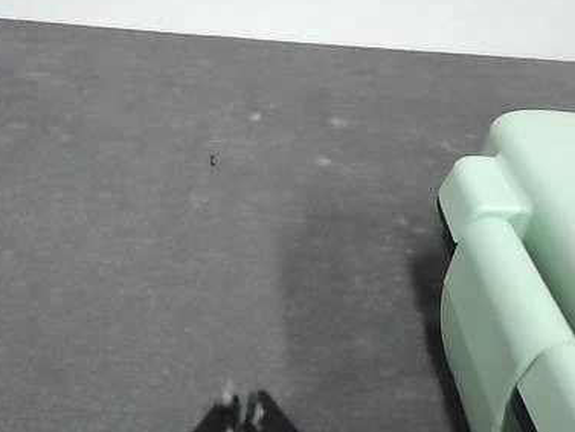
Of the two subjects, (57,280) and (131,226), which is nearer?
(57,280)

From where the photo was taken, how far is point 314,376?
0.294 metres

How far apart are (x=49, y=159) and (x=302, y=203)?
0.538 feet

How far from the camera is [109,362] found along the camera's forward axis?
0.287 meters

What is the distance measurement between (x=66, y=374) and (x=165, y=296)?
6.6cm

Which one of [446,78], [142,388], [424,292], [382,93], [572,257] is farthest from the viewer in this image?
[446,78]

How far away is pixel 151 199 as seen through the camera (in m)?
0.407

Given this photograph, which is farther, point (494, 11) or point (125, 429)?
point (494, 11)

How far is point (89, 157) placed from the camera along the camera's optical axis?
44.3cm

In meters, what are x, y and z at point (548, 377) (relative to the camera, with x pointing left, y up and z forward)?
(-0.075, -0.047, 0.205)

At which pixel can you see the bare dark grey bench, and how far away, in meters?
(52,248), 0.353 meters

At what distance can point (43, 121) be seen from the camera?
485mm

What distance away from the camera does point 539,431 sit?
201 millimetres

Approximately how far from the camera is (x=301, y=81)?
0.605 m

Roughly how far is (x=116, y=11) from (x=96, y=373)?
19.21 inches

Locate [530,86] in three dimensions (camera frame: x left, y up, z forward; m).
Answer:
(-0.217, 0.116, 0.646)

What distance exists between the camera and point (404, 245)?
1.288 ft

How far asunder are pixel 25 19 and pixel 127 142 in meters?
0.294
